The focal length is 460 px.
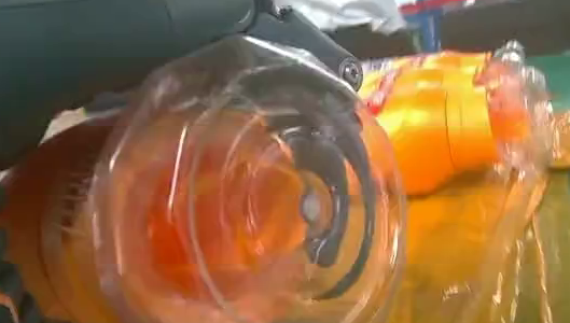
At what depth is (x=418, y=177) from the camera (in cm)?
28.1

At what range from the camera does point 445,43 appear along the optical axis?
75.1 cm

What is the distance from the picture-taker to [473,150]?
0.27 metres

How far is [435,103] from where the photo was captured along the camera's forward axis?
276 millimetres

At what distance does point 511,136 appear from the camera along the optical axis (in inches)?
10.80

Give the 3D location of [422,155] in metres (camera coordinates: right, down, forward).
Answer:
(0.084, -0.004, 0.275)

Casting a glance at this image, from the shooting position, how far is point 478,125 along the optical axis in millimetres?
263

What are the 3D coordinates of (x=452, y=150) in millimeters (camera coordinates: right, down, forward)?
(101, -7, 270)

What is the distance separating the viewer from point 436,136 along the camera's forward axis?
0.888 ft

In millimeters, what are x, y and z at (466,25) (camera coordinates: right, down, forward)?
(299, -226, 735)

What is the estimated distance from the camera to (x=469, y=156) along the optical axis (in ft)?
0.89

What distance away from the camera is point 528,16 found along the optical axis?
0.69 m
